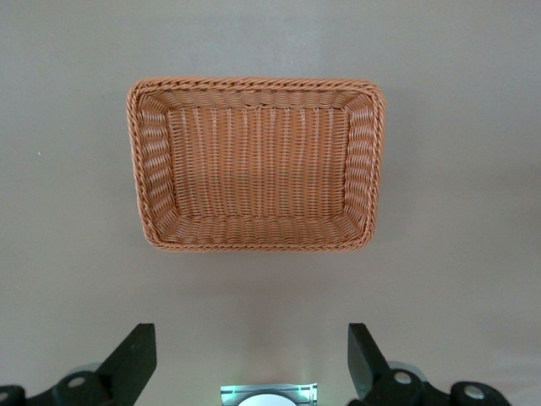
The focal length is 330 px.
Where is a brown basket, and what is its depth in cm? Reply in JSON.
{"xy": [256, 164], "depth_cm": 51.1}
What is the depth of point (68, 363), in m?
0.618
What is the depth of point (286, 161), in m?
0.511
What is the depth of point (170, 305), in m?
0.587
